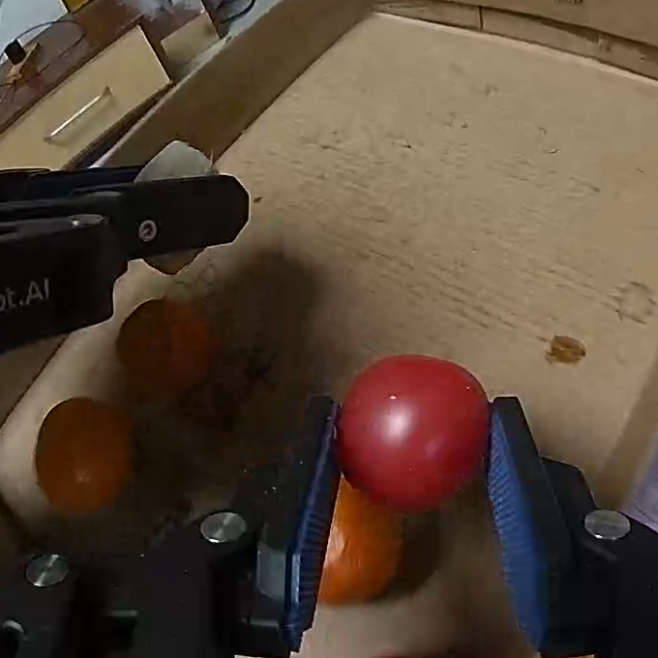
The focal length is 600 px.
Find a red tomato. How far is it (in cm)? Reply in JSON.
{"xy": [411, 417], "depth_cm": 10.6}
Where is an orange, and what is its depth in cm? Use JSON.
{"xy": [83, 457], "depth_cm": 14.7}
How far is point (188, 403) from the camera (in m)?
0.182
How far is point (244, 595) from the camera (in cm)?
7.0
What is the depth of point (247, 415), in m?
0.176
